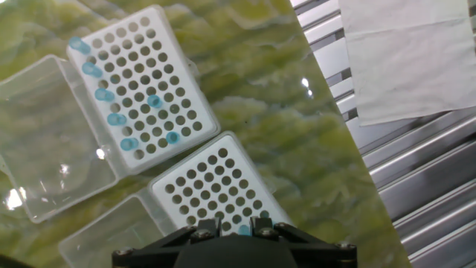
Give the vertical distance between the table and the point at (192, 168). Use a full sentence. Relative to the table, the height of the point at (192, 168) is 5.6 centimeters.
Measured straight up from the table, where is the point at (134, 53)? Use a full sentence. Relative to the table, the height of the point at (134, 53) is 5.4 centimeters.
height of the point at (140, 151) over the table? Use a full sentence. Relative to the table, the height of the point at (140, 151) is 4.7 centimeters.
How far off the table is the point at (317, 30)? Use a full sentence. Relative to the table, the height of the point at (317, 30) is 0.0 centimeters.
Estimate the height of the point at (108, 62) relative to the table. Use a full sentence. Measured up from the table, the point at (108, 62) is at 5.5 centimeters.
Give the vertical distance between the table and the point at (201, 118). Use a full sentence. Measured up from the table, the point at (201, 118) is at 5.5 centimeters.
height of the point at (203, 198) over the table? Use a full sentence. The point at (203, 198) is 5.4 centimeters above the table.
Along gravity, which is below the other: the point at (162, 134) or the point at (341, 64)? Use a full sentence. The one that's lower is the point at (341, 64).
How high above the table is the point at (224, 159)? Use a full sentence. Relative to the table, the height of the point at (224, 159) is 5.4 centimeters.
